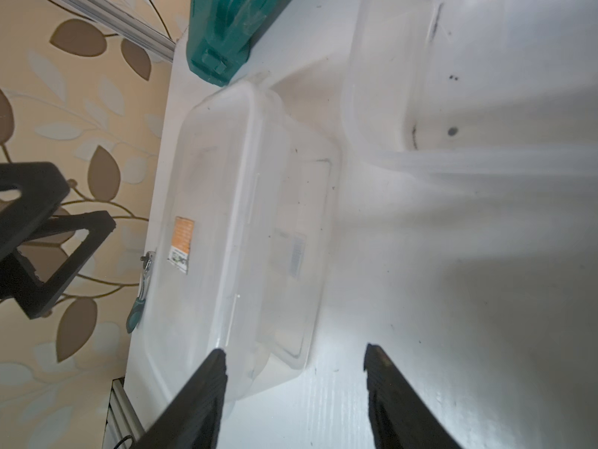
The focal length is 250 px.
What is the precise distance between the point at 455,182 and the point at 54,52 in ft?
2.434

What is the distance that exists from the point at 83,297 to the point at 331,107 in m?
0.615

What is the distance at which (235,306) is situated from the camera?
0.126 metres

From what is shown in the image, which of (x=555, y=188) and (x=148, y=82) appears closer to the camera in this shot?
(x=555, y=188)

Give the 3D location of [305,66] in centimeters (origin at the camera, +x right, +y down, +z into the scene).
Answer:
(0.6, -13.6, 23.0)

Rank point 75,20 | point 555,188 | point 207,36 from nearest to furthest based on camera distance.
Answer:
1. point 555,188
2. point 207,36
3. point 75,20

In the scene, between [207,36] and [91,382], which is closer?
[207,36]

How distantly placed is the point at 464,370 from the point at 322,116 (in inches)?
7.00

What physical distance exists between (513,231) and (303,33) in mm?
232

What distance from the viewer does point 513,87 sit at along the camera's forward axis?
12.1 cm

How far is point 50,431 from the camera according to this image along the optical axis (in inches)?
18.57

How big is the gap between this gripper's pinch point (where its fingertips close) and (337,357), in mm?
80

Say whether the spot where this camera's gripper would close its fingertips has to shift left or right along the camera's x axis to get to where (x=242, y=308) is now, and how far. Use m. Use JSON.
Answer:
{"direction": "left", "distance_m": 0.027}

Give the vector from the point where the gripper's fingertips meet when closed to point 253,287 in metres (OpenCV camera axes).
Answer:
(-0.021, -0.018, 0.037)

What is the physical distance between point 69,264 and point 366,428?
25.1cm

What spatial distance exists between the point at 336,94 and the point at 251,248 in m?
0.138

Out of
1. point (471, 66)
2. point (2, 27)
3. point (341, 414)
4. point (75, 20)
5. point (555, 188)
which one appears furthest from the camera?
point (75, 20)

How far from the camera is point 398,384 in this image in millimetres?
77

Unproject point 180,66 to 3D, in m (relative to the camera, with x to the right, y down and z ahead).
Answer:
(-0.254, -0.314, 0.523)

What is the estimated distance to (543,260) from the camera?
4.17 inches

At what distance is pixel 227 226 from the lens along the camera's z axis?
127mm

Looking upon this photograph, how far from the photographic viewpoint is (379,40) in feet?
0.581

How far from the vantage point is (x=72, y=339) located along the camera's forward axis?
0.497 metres

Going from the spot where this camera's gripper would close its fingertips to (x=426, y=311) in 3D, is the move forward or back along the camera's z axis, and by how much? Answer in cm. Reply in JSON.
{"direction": "forward", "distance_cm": 3.7}

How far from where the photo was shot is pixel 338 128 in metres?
0.191

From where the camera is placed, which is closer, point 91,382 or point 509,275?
point 509,275

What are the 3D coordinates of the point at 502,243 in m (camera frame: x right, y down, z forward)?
(0.091, 0.008, 0.116)
